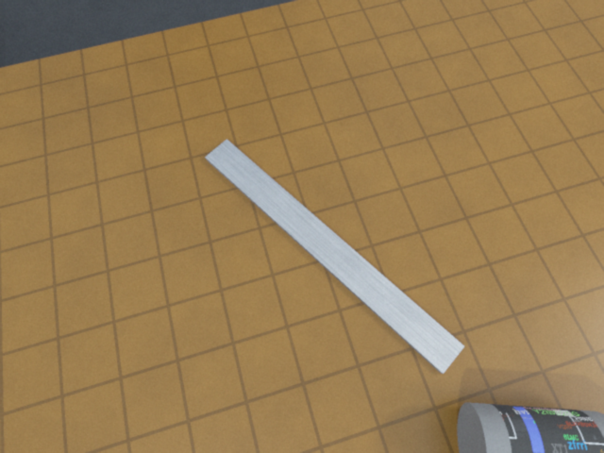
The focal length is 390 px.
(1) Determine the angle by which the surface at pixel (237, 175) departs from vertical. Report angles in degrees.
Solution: 90
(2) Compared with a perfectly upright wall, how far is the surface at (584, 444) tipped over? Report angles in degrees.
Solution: 76
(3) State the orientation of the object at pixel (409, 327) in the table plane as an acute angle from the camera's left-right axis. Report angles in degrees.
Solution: 44
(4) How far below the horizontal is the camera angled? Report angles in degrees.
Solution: 68
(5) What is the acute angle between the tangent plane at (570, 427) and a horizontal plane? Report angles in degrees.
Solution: 37
